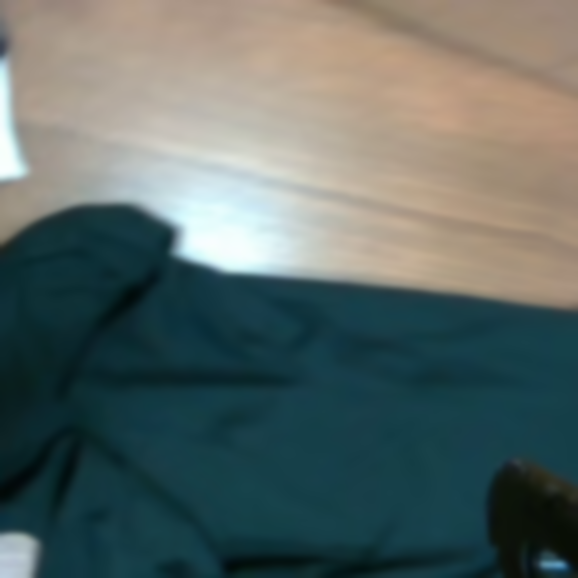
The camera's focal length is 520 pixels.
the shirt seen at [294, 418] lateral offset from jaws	Right 0.040 metres
